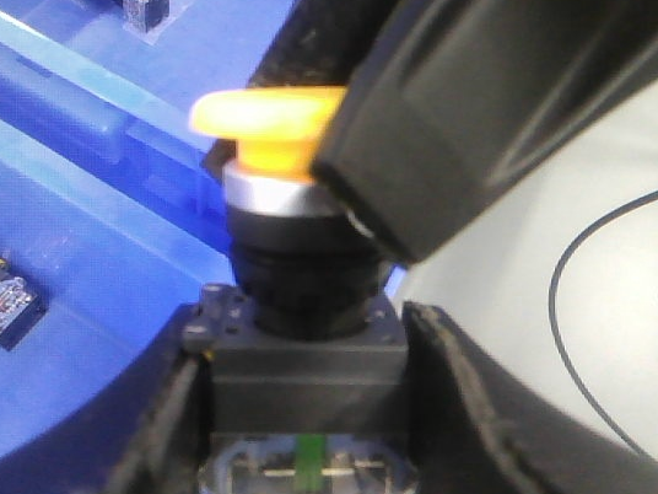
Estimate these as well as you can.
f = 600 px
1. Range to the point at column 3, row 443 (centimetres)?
around 34.2 centimetres
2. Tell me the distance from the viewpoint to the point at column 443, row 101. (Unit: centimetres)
around 7.4 centimetres
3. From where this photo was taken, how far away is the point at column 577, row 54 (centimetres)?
around 8.0 centimetres
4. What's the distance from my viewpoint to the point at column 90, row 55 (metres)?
around 0.469 metres
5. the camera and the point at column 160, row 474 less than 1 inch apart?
no
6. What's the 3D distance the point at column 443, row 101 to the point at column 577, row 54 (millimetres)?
around 21 millimetres
